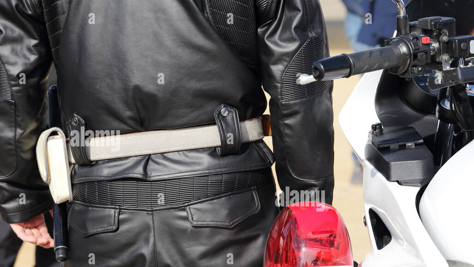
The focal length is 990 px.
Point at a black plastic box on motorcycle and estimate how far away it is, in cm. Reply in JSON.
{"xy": [400, 155], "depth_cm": 145.0}
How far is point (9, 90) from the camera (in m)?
1.804
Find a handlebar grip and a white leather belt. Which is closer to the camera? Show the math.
Handlebar grip: pixel (358, 62), depth ≈ 125.6 cm
White leather belt: pixel (128, 148), depth ≈ 171.5 cm
Compare the depths: 125.6 < 171.5
Closer to the camera: handlebar grip
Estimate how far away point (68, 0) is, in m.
1.707
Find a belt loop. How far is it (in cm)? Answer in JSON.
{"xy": [78, 141], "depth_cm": 173.6}
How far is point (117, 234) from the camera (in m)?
1.715
